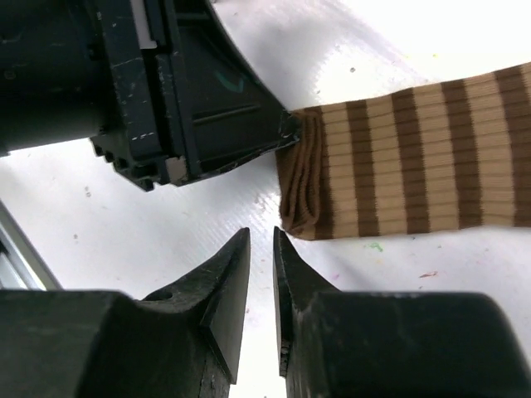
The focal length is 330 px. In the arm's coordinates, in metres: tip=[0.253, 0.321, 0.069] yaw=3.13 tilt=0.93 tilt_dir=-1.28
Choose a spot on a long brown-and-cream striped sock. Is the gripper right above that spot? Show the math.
Long brown-and-cream striped sock: at (430, 157)
Where the gripper would land: (294, 227)
Gap right in the picture: about 0.074 m
Gap up in the picture: about 0.040 m
Picture right, in the arm's axes = (cos(yaw), sin(yaw)) = (cos(3.13), sin(3.13)) = (-1.000, 0.012)
Picture up, in the arm's axes = (-sin(yaw), cos(yaw)) = (-0.012, -1.000)
Move = gap right * picture right + gap up * picture up = 0.074 * (-1.000, 0.012) + 0.040 * (-0.012, -1.000) = (-0.074, -0.039) m
New position = tip + move = (0.253, 0.321) + (-0.074, -0.039) = (0.179, 0.282) m
Distance to move = sqrt((-0.074)^2 + (-0.039)^2) = 0.084 m
Lined up (within 0.02 m)? 0.084 >= 0.02, so no
